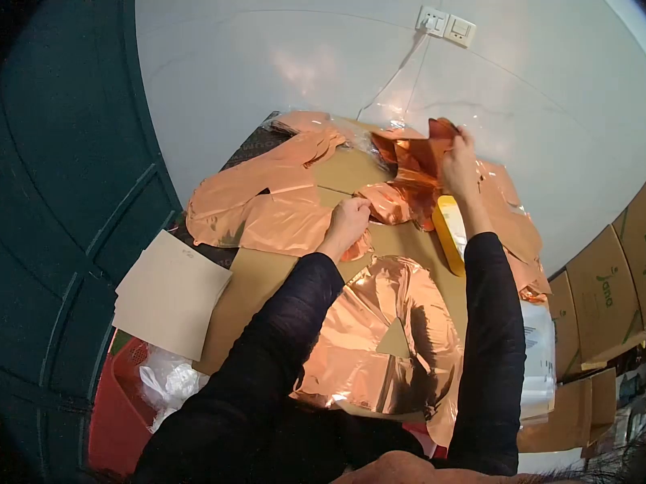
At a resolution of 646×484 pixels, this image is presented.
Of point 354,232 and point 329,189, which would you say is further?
point 329,189

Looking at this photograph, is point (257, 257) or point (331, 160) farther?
point (331, 160)

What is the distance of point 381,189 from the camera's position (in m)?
0.579

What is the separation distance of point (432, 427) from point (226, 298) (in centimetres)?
40.8

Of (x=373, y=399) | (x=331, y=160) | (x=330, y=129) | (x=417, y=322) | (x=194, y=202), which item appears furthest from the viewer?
(x=330, y=129)

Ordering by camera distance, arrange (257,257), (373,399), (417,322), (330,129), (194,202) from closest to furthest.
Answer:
(373,399)
(417,322)
(257,257)
(194,202)
(330,129)

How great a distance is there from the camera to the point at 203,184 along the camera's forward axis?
1.848 feet

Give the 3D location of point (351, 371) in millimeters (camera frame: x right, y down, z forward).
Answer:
(42, 201, 346)

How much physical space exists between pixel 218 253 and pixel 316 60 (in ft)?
2.187

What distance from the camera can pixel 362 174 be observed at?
0.606 meters

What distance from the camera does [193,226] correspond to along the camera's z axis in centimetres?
47.6

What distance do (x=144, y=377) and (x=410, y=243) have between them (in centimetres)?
106.0

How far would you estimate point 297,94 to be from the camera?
0.780 metres

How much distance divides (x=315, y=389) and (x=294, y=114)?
0.804 metres

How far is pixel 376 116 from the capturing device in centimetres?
77.7

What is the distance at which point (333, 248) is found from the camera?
1.351 ft

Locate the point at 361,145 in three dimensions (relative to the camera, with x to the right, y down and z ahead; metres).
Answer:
(0.107, -0.277, 0.669)

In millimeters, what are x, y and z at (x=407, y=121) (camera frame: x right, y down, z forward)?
(295, -427, 765)

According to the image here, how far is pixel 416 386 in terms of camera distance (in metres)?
0.338

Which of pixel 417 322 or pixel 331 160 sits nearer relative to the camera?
pixel 417 322

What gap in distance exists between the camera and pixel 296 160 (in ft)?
2.006

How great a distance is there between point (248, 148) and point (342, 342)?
22.80 inches

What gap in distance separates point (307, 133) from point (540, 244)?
80.7cm
